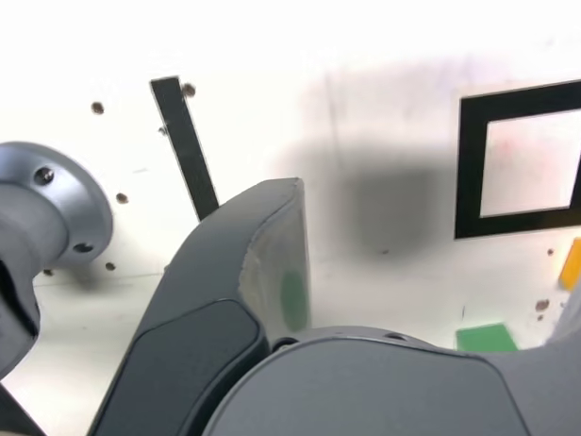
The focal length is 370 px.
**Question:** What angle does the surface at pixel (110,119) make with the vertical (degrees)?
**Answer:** 90

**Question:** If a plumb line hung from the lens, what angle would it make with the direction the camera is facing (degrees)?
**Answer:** 30

